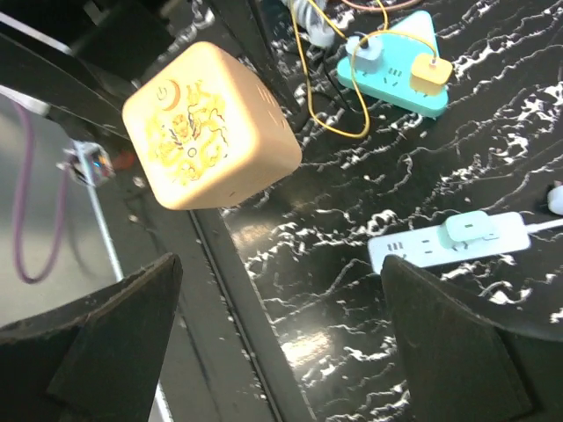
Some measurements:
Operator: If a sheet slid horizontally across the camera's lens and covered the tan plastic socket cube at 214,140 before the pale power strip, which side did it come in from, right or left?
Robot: left
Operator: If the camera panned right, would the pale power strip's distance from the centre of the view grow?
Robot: no
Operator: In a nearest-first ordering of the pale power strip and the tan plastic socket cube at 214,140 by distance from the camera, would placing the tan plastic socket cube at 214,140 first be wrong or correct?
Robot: correct
